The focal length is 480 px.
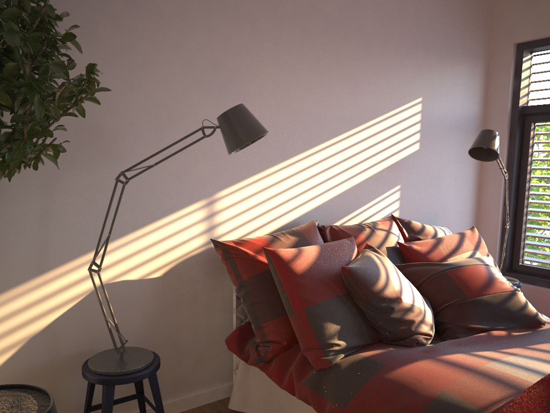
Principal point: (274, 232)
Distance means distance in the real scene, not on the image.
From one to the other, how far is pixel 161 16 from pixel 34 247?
124 cm

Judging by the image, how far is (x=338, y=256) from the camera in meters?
2.49

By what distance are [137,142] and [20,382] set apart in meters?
1.22

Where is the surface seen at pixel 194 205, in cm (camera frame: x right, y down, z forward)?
(-43, -14, 254)

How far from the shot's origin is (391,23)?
3.25m

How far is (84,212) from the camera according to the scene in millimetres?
2216

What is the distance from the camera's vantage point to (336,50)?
2.99m

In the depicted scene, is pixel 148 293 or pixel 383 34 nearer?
pixel 148 293

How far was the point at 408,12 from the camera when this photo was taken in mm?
3333

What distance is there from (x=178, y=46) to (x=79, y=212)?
0.95m

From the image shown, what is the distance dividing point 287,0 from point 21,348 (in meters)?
2.29

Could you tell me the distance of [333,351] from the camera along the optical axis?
2150 millimetres

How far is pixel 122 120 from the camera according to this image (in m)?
2.27

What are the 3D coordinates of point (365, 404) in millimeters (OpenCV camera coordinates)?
(359, 680, 1884)

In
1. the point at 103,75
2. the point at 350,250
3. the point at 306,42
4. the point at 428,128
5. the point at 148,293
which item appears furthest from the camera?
the point at 428,128

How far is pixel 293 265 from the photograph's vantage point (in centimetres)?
224

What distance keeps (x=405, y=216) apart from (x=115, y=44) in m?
2.33

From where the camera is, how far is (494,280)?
2.58 m

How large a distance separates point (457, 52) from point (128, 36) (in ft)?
8.65

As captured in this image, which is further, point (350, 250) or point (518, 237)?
point (518, 237)

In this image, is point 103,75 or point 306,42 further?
point 306,42

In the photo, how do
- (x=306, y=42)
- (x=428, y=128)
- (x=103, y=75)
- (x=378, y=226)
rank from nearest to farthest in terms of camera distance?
(x=103, y=75)
(x=306, y=42)
(x=378, y=226)
(x=428, y=128)

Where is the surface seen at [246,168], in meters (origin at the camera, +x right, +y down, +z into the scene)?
(-0.16, -0.36, 2.70)
